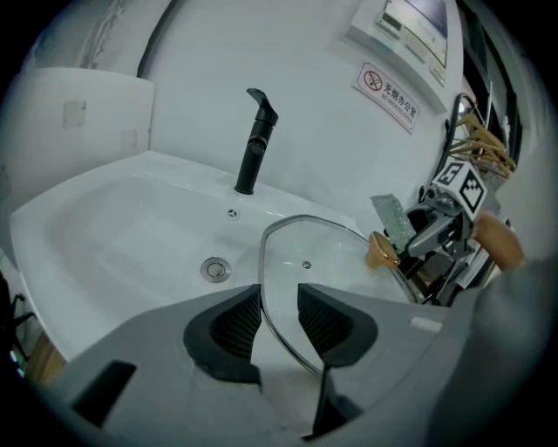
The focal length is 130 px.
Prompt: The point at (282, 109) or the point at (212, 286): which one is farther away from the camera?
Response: The point at (282, 109).

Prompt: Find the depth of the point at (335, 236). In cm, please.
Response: Approximately 30.1 centimeters.

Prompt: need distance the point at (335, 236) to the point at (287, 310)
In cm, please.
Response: Approximately 19.7 centimeters.

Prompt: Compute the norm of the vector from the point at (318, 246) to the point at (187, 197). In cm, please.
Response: Approximately 31.9 centimeters.

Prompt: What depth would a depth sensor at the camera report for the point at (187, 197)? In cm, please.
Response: Approximately 24.9 centimeters.

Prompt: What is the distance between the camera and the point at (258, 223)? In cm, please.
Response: Approximately 28.5 centimeters.

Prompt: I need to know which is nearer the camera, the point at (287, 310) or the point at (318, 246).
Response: The point at (287, 310).

